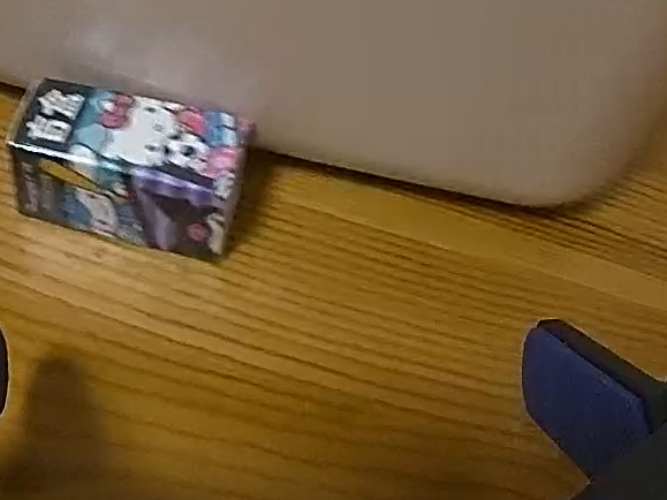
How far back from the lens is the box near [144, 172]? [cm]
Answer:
18.2
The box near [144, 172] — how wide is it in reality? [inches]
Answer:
1.3
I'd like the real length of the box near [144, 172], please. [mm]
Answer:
52
